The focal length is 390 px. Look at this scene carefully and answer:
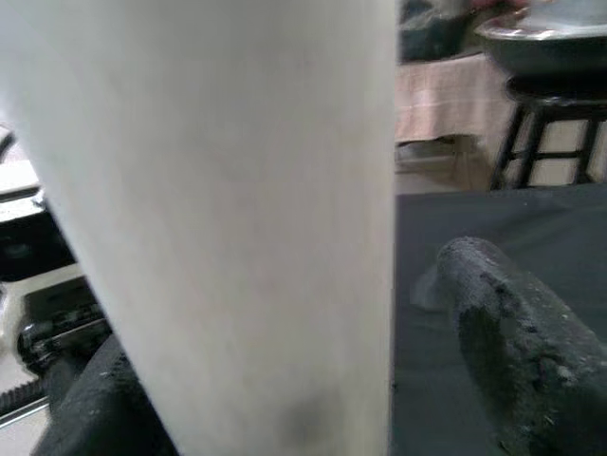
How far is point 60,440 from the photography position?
55 mm

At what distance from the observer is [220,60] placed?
35 mm

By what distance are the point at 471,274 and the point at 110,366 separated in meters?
0.070

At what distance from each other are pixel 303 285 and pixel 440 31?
1.058 meters

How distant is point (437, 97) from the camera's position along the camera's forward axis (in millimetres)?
990

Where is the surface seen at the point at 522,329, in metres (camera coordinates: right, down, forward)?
(0.036, 0.017, 0.064)

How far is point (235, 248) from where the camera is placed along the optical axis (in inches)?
1.69

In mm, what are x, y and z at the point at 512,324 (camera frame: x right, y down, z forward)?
(35, 17, 66)

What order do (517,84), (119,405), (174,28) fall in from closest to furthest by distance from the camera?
(174,28)
(119,405)
(517,84)

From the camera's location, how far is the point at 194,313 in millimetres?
47

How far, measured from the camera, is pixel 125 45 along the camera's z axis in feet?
0.110

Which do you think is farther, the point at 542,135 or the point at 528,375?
the point at 542,135

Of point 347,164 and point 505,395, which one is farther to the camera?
point 505,395

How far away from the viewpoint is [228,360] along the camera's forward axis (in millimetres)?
50

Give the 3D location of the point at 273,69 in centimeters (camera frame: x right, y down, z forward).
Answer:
(-0.3, -1.5, 3.6)

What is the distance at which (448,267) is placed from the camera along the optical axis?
0.089 m

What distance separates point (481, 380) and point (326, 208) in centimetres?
5.4

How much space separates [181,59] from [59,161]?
18 mm

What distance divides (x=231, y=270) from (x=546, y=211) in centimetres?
43.9

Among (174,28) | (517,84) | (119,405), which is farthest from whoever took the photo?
(517,84)

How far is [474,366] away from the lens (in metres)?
0.077

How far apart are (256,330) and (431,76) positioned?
1.047m

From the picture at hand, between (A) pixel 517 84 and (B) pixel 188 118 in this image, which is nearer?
(B) pixel 188 118
